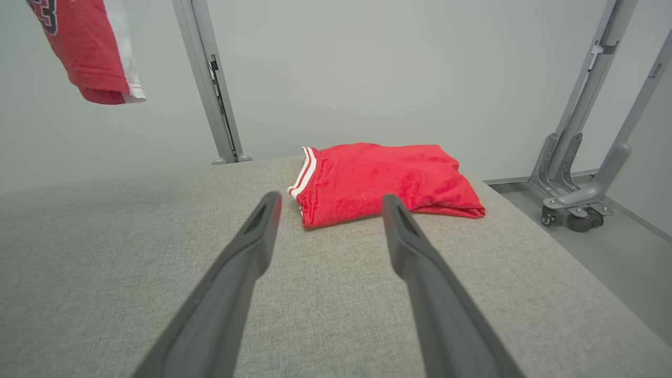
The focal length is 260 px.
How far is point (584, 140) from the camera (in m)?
0.760
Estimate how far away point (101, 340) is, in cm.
17.9
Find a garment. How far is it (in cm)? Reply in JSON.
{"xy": [355, 172], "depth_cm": 32.2}
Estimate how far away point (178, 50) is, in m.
0.557
